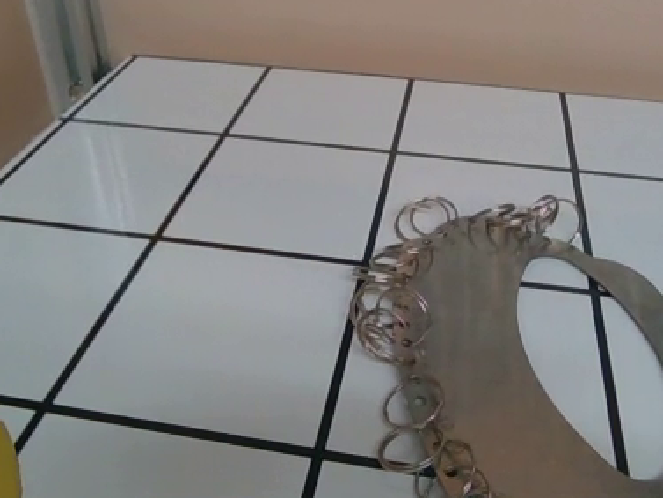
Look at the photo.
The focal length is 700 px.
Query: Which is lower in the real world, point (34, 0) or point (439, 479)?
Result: Point (439, 479)
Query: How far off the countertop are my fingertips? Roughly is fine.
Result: 0.12 meters
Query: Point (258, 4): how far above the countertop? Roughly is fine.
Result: 0.04 meters
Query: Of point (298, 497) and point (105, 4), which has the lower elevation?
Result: Point (298, 497)
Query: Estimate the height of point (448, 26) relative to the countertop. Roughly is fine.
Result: 0.03 meters
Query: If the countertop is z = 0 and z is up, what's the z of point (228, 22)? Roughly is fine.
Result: 0.02 meters
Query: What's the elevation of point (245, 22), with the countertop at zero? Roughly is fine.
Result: 0.02 meters
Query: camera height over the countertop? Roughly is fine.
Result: 0.20 meters
